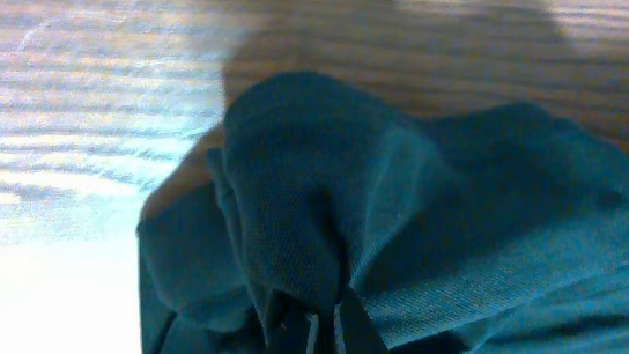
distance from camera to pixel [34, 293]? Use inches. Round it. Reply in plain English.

9 inches, roughly.

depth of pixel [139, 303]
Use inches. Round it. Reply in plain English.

I'd say 9 inches.

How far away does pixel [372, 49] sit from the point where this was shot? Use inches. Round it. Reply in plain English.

I'd estimate 8 inches.

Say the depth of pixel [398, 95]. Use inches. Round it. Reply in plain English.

About 8 inches from the camera.

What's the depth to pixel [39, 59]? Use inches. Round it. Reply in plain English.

It's roughly 7 inches from the lens.

